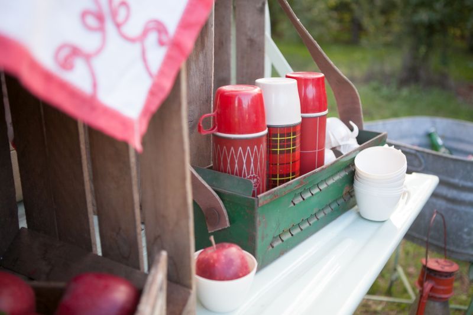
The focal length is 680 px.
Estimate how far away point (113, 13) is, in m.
0.83
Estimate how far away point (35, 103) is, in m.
1.06
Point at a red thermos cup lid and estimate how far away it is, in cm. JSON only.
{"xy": [237, 111], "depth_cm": 114.3}
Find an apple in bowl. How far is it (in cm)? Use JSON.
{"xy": [223, 276], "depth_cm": 105.7}
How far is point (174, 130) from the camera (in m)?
0.93
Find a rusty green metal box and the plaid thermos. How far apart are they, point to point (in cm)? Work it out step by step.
Rusty green metal box: pixel (282, 205), depth ≈ 118.5 cm
Plaid thermos: pixel (282, 128), depth ≈ 122.0 cm
Difference in the image plane ≈ 13.5 cm
Depth difference = 122.0 - 118.5 = 3.5 cm
Distance = √(difference in the image plane² + depth difference²) = √(13.5² + 3.5²) = 13.9 cm
